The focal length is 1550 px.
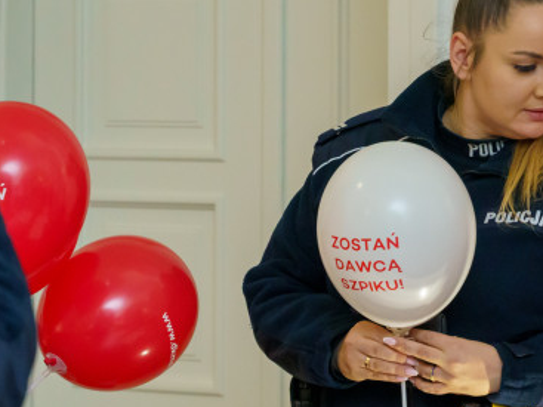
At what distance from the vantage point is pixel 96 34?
4007 millimetres

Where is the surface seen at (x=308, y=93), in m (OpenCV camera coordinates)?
(0.09, -0.26, 3.74)

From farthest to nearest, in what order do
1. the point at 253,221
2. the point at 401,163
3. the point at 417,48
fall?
the point at 253,221, the point at 417,48, the point at 401,163

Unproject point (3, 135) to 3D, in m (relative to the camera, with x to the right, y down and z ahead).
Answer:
(-0.41, -0.10, 2.43)

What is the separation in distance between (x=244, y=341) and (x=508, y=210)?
4.41 feet

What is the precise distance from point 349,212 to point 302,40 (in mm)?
1426

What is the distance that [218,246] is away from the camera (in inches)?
152

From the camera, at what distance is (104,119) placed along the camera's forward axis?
3998mm

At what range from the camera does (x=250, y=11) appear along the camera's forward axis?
381cm

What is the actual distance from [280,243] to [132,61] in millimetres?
1316

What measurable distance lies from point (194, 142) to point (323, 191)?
1.26m

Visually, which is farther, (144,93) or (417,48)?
(144,93)

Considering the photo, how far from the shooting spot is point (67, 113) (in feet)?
13.3

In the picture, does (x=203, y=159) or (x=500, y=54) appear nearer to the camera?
(x=500, y=54)

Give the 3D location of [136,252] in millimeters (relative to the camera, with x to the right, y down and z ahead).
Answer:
(-217, 79, 2539)

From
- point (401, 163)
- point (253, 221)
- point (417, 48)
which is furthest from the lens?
point (253, 221)

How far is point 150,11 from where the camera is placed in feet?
12.9

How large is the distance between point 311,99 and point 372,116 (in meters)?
0.97

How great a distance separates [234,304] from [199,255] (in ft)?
0.55

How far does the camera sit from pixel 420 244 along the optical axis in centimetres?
231

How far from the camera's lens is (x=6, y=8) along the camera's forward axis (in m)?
4.00

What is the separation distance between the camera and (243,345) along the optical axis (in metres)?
3.81
